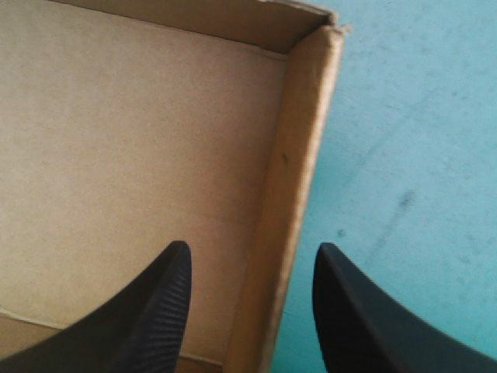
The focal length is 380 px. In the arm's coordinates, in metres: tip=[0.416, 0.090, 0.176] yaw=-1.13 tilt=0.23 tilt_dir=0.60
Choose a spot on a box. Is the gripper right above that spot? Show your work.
Box: at (161, 120)
Spot straight below the gripper: (255, 209)
Offset right in the image ≈ -0.049 m
Offset up in the image ≈ 0.045 m
Image right, in the arm's axes = (cos(yaw), sin(yaw)) = (cos(-1.13), sin(-1.13)) = (0.427, -0.904)
Image up, in the arm's axes = (-sin(yaw), cos(yaw)) = (0.904, 0.427)
Move = offset right × image right + offset up × image up = -0.049 × (0.427, -0.904) + 0.045 × (0.904, 0.427) = (0.020, 0.064) m
New position = tip + move = (0.416, 0.090) + (0.020, 0.064) = (0.436, 0.154) m
Distance to move = √(0.020² + 0.064²) = 0.067 m
Lined up (within 0.02 m)? 0.067 ≥ 0.02, so no
